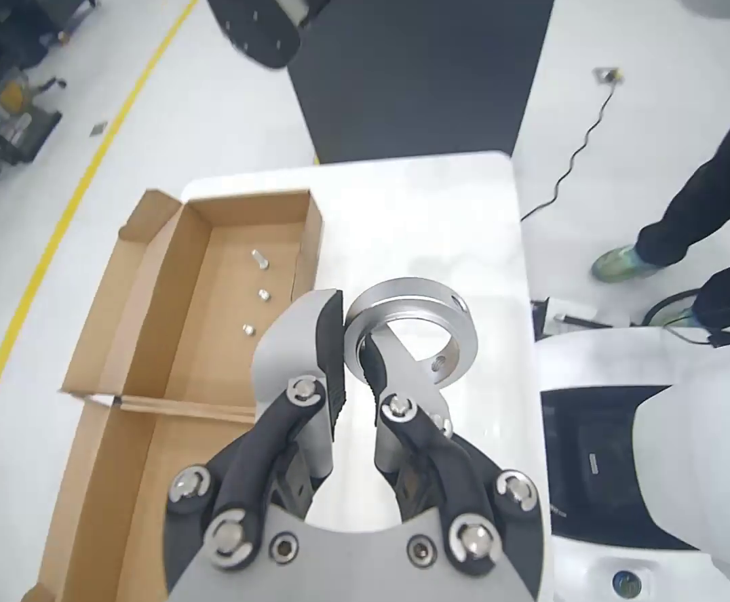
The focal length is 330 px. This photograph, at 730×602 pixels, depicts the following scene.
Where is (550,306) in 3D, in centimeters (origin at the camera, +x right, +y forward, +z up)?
(58.8, 103.9, -1.8)

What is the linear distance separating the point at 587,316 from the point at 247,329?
1.040 metres

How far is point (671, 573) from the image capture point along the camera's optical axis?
507mm

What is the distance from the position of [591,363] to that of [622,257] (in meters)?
0.596

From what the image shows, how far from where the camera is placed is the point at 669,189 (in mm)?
1274

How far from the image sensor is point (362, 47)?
3.074 ft

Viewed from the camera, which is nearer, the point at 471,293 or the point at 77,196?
the point at 471,293

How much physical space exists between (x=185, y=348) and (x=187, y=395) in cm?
7.5

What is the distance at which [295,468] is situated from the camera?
0.081 meters

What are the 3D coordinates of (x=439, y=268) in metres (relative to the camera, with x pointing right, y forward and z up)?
(0.105, 0.468, 0.046)

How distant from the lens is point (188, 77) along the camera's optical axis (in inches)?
83.94

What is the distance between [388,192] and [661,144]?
1.559 meters

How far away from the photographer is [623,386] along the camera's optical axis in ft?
2.180

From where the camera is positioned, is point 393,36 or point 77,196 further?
point 77,196

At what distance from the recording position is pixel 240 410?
352 mm

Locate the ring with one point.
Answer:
(410,330)

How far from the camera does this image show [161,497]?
389mm

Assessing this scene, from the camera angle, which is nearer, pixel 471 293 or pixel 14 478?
pixel 471 293
